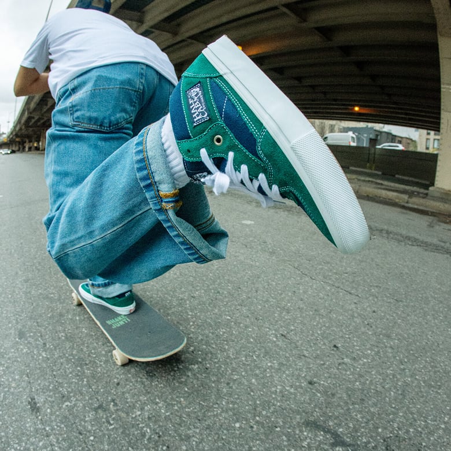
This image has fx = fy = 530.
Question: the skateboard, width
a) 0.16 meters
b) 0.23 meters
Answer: b

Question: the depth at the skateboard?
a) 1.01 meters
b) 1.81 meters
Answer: b

